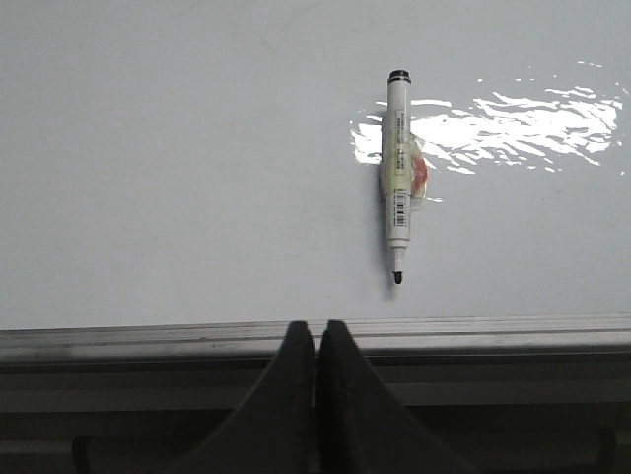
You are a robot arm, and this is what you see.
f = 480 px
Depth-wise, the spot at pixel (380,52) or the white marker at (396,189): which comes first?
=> Going with the white marker at (396,189).
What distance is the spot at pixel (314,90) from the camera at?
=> It's roughly 352mm from the lens.
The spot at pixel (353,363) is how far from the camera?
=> The depth is 92mm.
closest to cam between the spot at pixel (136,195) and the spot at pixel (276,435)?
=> The spot at pixel (276,435) is closer to the camera.
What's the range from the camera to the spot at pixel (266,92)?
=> Around 352mm.
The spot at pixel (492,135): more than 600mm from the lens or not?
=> no
